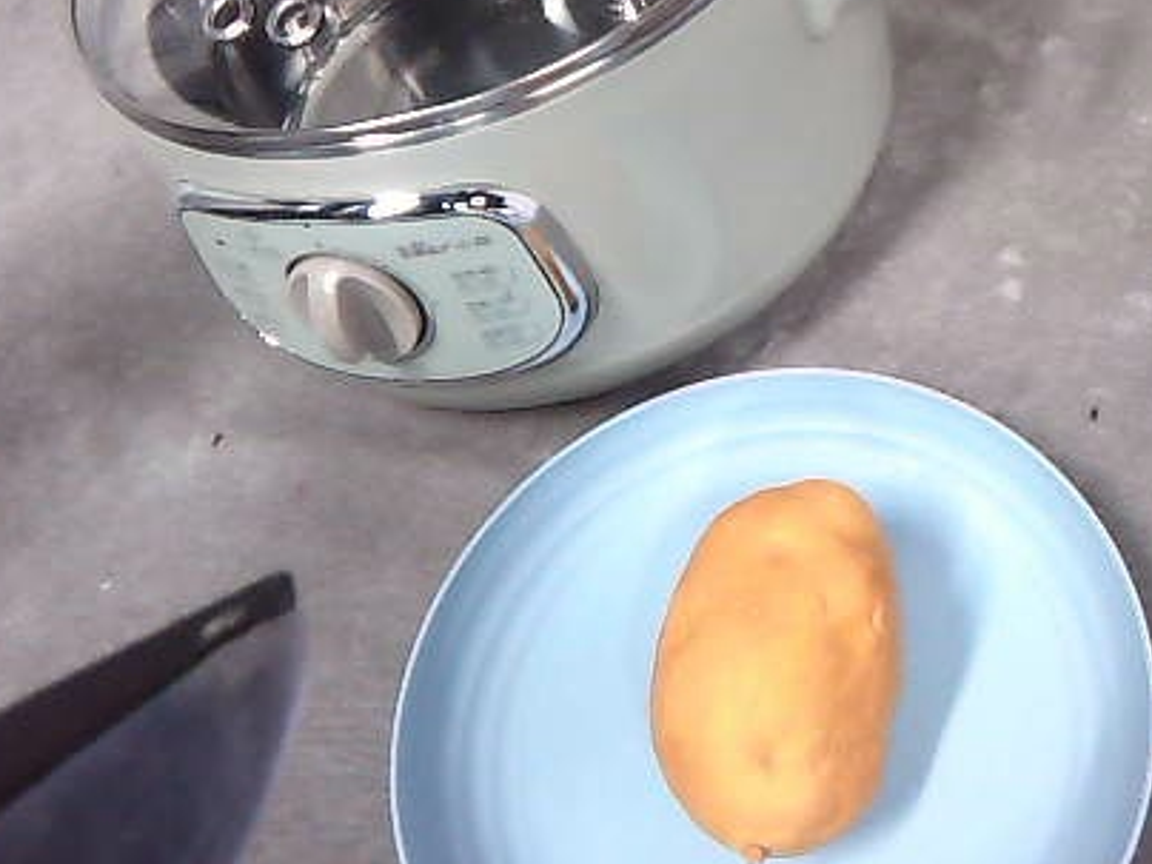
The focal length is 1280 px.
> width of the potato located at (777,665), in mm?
59
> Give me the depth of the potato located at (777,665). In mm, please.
300
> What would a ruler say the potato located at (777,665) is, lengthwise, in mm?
88
